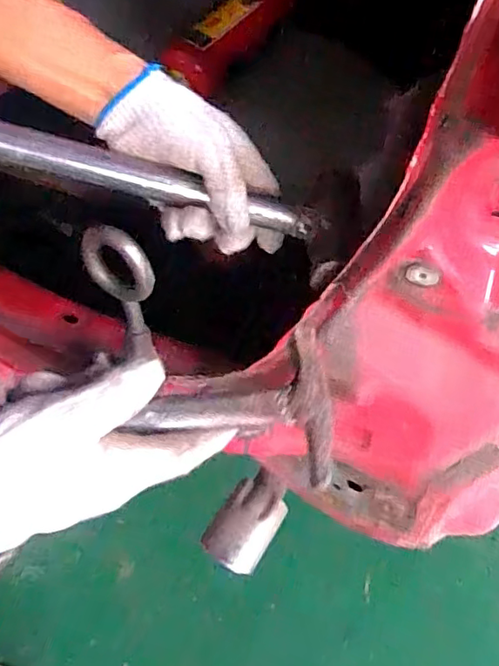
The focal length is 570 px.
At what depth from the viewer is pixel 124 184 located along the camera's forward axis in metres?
0.404

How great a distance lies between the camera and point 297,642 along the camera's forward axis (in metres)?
1.000

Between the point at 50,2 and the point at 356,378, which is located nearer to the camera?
the point at 50,2

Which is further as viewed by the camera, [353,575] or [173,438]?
[353,575]

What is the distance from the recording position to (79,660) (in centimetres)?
97.1

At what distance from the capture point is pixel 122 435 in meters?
0.338

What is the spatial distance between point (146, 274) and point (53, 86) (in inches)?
5.85

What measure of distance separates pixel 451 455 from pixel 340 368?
0.462ft

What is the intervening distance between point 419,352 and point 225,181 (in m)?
0.200

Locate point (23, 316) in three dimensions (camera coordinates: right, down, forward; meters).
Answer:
(-0.228, -0.022, 0.589)

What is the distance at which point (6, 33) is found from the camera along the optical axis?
1.180ft

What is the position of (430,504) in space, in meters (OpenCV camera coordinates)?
(0.177, 0.159, 0.569)

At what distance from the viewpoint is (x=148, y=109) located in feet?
1.231

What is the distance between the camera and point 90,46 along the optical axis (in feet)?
1.212

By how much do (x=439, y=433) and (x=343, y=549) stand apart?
0.696 meters

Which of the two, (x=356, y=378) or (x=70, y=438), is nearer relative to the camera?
(x=70, y=438)

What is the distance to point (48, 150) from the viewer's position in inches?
15.25

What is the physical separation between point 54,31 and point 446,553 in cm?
104.4

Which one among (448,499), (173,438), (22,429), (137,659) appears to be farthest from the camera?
(137,659)

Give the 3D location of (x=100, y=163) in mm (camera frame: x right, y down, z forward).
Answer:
(-105, -123, 394)

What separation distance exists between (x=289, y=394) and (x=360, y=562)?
0.830 metres

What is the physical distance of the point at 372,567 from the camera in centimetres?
107.9

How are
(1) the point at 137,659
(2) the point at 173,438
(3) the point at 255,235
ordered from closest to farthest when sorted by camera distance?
(2) the point at 173,438, (3) the point at 255,235, (1) the point at 137,659
